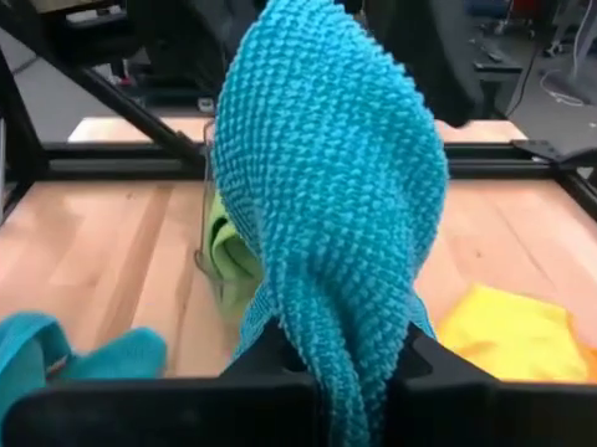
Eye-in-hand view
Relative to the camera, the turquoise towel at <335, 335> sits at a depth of 6.1 centimeters.
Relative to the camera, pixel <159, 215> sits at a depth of 48.1 centimeters.
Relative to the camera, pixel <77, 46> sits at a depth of 14.8 centimeters.
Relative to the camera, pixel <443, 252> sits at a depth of 44.9 centimeters.
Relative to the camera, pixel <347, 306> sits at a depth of 6.2 centimeters.
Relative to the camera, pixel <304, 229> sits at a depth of 6.1 centimeters.
